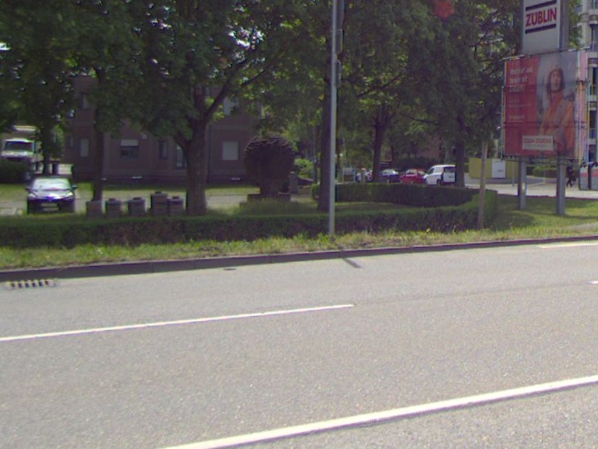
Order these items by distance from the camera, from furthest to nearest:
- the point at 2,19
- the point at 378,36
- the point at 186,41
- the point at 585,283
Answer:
the point at 378,36, the point at 186,41, the point at 2,19, the point at 585,283

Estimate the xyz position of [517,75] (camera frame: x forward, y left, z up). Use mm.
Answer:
(24785, -6815, 4476)

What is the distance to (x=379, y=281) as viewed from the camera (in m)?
9.24

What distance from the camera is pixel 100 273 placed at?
1036 centimetres

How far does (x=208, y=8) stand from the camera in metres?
18.9

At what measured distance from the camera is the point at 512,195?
2754 centimetres

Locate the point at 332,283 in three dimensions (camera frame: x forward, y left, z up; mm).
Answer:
(9043, -390, -605)

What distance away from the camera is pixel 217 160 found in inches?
2112

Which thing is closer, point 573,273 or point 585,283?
point 585,283

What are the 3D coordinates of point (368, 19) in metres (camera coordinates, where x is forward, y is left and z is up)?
(19.03, -1.61, 4.63)

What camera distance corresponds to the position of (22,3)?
52.4 feet

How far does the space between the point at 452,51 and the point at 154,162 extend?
30.7 meters

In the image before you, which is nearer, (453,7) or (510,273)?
(510,273)

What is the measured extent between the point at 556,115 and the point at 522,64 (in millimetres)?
2396

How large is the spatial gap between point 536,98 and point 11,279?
17297 mm

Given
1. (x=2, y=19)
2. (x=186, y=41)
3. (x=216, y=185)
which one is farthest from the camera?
(x=216, y=185)

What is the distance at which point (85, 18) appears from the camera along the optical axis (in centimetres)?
1595

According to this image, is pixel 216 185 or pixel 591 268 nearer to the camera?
pixel 591 268

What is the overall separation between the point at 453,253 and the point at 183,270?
356 cm

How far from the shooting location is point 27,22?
632 inches

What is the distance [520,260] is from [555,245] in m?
1.59

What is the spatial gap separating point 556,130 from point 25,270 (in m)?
16.5

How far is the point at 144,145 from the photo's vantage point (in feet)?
172
